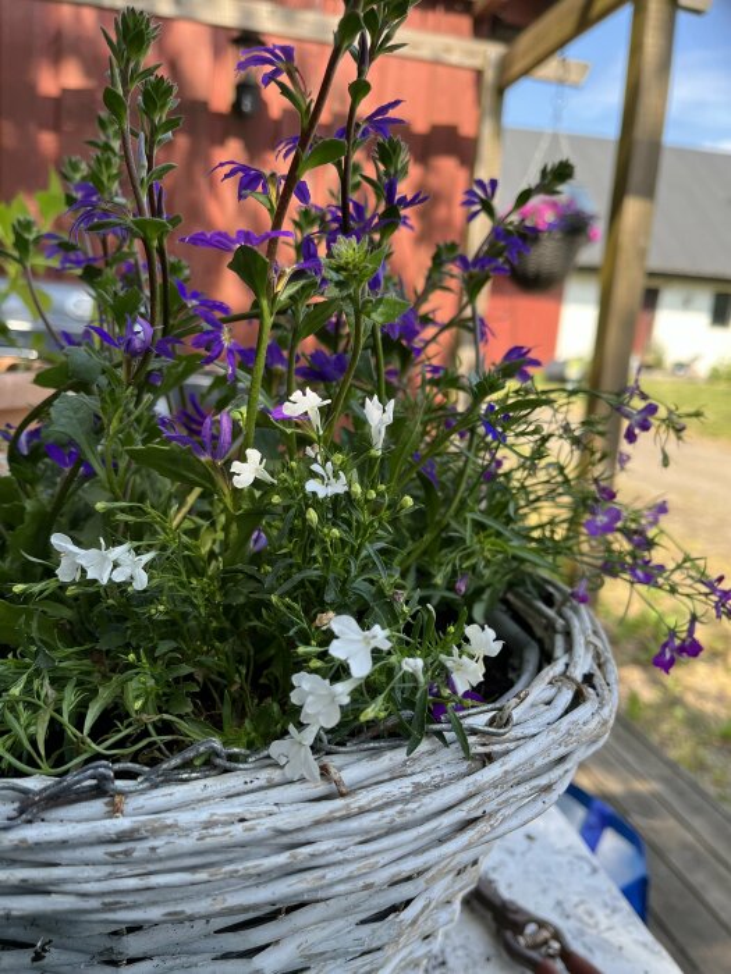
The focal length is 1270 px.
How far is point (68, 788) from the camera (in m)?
0.751
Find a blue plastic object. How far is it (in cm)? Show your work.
Location: (610, 843)
Opposite edges: (570, 785), (646, 919)
Size in pixels = √((646 - 570)² + (919 - 785)²) = 154 px
Real size ≈ 17.0 cm
Distance = focal length · real size / size in pixels = 1270 · 17.0 / 154 = 140.2 cm
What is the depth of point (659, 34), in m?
1.931
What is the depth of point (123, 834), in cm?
73.5
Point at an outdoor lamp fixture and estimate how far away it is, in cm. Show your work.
Location: (247, 81)
Opposite edges: (245, 117), (247, 31)
Size in pixels = √((247 - 245)² + (117 - 31)²) = 86 px
Real size ≈ 19.6 cm
Distance = focal length · real size / size in pixels = 1270 · 19.6 / 86 = 289.4 cm
